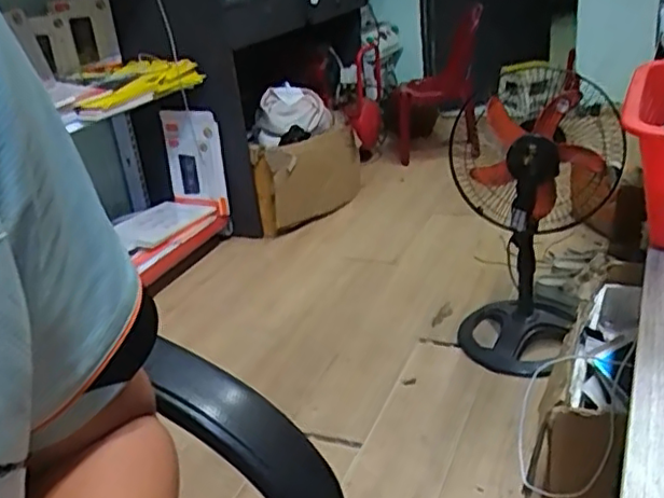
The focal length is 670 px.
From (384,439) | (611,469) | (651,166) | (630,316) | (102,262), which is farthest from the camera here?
(384,439)

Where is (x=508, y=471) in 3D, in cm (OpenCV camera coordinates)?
(32.4, 41.0, 121.2)

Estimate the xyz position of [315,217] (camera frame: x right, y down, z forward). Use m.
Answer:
(-0.057, -0.110, 2.319)

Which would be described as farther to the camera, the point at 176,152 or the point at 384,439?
the point at 176,152

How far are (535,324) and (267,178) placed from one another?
1.097m

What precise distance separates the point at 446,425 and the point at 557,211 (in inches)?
19.35

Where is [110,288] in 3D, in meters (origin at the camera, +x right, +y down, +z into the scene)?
(-0.107, 0.019, 0.328)

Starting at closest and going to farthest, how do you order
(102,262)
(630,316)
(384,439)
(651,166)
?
(102,262)
(651,166)
(630,316)
(384,439)

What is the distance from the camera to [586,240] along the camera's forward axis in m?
2.009

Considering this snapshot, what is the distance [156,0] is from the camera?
2015 millimetres

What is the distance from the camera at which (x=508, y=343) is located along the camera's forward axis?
156.7 cm

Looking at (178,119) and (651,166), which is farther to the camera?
(178,119)

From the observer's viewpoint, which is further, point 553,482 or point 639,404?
point 553,482

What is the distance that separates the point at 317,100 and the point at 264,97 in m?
0.201

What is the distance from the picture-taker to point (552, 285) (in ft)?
5.661

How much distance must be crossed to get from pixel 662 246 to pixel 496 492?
0.858 metres

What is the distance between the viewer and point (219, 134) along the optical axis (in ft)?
7.229

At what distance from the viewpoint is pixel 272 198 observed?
7.554ft

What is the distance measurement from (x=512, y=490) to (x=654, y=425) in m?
0.965

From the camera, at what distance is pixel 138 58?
6.746ft

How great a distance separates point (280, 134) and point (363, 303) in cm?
89.2

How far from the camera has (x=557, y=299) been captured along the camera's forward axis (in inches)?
66.58

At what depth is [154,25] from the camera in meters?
2.037
